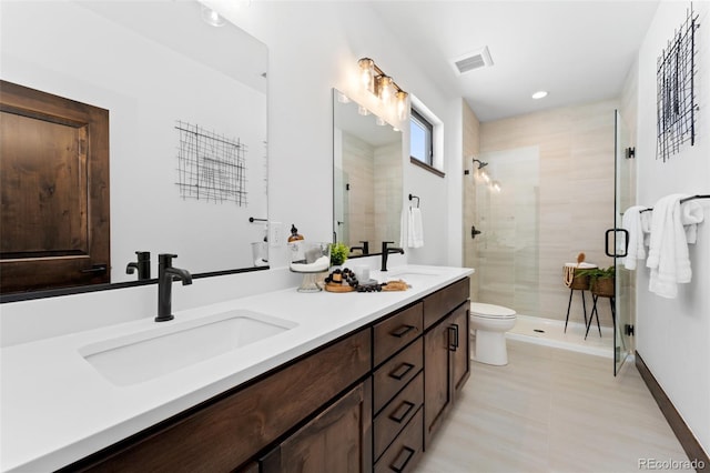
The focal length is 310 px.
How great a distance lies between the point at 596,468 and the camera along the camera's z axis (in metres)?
1.44

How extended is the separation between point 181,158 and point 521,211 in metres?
3.65

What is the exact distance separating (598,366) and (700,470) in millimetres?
1240

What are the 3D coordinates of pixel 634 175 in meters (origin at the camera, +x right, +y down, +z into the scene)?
(2.40, -0.52, 2.64)

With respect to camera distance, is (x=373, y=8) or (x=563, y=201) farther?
(x=563, y=201)

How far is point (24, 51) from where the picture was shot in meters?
0.75

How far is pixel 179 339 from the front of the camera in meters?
0.88

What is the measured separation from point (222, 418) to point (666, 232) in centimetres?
203

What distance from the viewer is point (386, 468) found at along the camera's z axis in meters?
1.08

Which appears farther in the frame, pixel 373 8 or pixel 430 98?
pixel 430 98

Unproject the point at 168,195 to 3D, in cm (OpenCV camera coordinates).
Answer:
(-61, -13, 99)

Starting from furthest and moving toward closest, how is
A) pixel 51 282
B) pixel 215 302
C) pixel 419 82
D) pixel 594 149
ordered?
1. pixel 594 149
2. pixel 419 82
3. pixel 215 302
4. pixel 51 282

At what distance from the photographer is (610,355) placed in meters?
2.68

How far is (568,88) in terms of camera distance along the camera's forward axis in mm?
3062

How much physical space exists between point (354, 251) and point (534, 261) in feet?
8.98

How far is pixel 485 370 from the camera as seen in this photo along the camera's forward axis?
2.44 meters

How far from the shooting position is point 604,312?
10.8 ft

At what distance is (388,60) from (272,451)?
240 centimetres

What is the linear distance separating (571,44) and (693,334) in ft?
7.08

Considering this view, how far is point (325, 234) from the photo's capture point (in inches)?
65.5

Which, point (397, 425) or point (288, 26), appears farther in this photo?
point (288, 26)

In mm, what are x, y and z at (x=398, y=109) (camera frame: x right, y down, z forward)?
(335, -971, 2344)

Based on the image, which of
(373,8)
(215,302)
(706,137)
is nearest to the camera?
(215,302)
